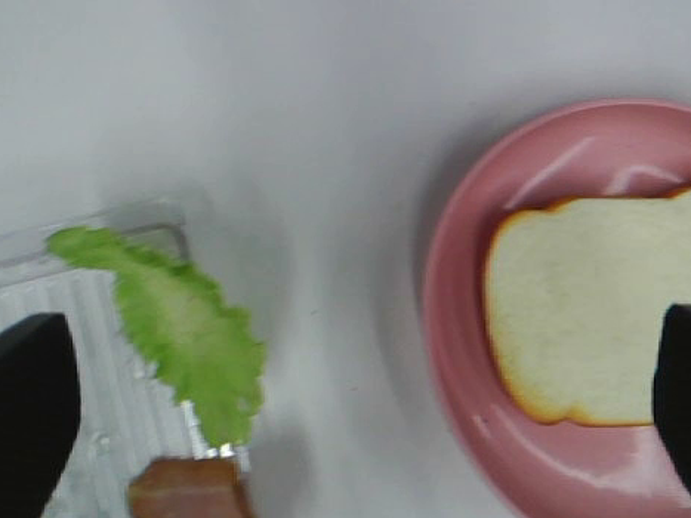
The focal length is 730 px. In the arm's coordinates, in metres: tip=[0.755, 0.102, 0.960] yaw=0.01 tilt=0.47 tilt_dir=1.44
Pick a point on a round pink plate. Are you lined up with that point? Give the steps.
Round pink plate: pixel (601, 489)
Spot straight below the gripper: (323, 283)
Offset right in the image ≈ 0.129 m
Offset up in the image ≈ -0.091 m
Image right, in the arm's axes = (cos(yaw), sin(yaw)) = (cos(0.01), sin(0.01)) = (1.000, 0.010)
Image up, in the arm's axes = (-sin(yaw), cos(yaw)) = (-0.010, 1.000)
Move = offset right · image right + offset up · image up = 0.129 · (1.000, 0.010) + (-0.091) · (-0.010, 1.000) = (0.130, -0.090) m
Target = tip + move = (0.755, 0.102) + (0.130, -0.090) = (0.885, 0.012) m
Length of the move = √(0.130² + (-0.090)²) = 0.158 m
Lined up (within 0.02 m)? 0.158 ≥ 0.02, so no
